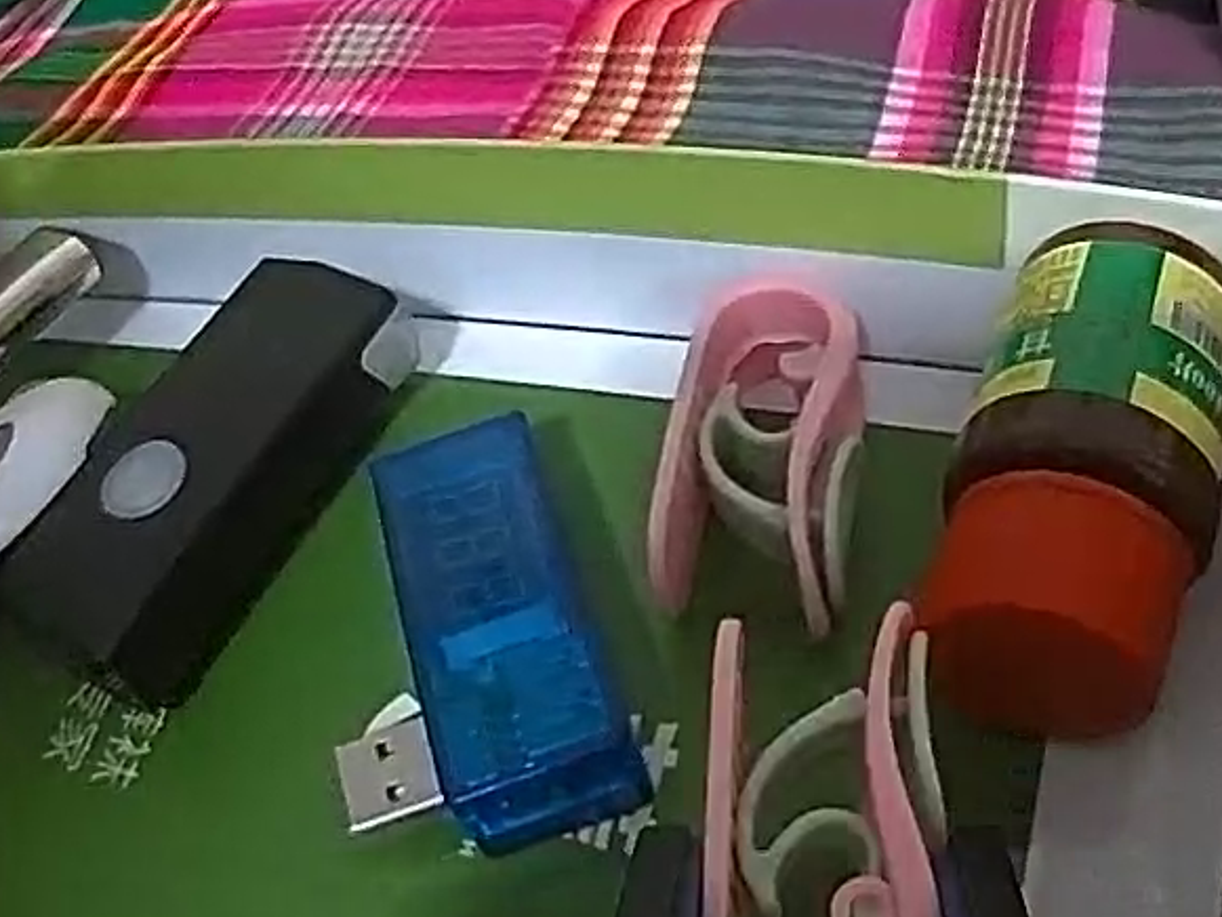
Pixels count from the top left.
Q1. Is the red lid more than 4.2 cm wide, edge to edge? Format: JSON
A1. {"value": false}

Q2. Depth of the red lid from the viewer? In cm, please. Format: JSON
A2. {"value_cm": 12.6}

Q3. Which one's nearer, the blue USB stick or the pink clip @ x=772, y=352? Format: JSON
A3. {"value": "blue USB stick"}

